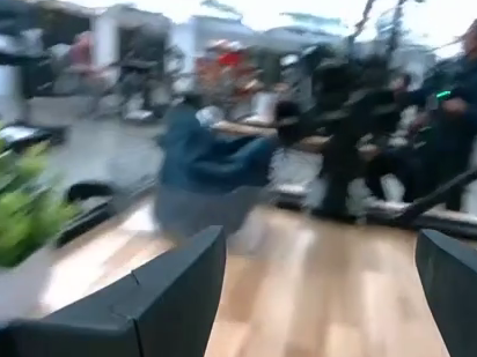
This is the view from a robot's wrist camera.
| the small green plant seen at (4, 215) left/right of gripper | left |
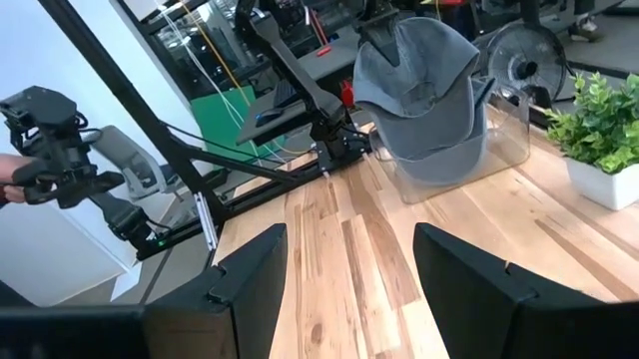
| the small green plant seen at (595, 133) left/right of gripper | right |
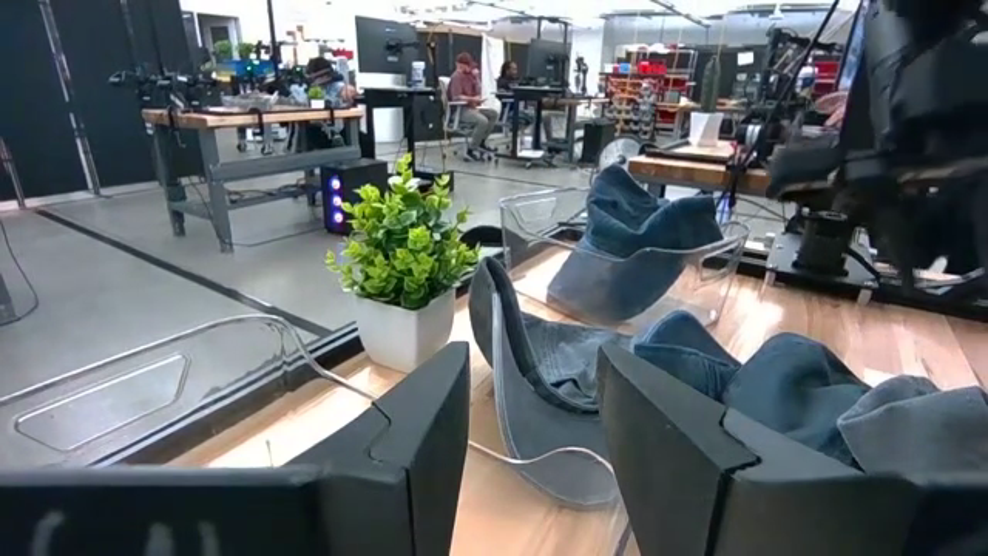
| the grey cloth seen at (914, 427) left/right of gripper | right |
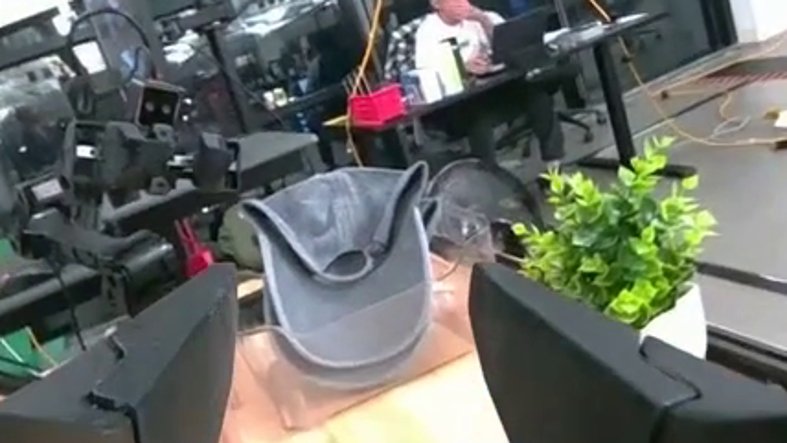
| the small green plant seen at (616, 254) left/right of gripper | right |
